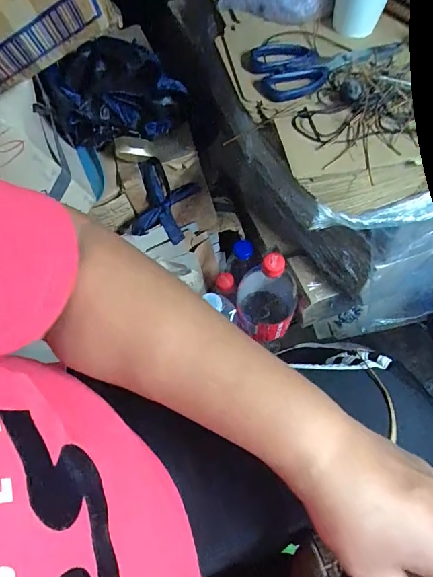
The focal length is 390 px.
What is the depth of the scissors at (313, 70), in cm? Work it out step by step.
Edge pixels: (241, 55), (392, 55)
Actual size across the line of sight ≈ 16.9 cm
Size in the image = 392 − 241 = 151 px
Depth = focal length × actual size / size in the image = 390 × 16.9 / 151 = 43.6 cm
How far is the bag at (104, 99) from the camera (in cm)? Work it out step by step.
Edge pixels: (44, 90), (186, 90)
Actual size across the line of sight ≈ 17.8 cm
Size in the image = 186 − 44 = 142 px
Depth = focal length × actual size / size in the image = 390 × 17.8 / 142 = 48.9 cm
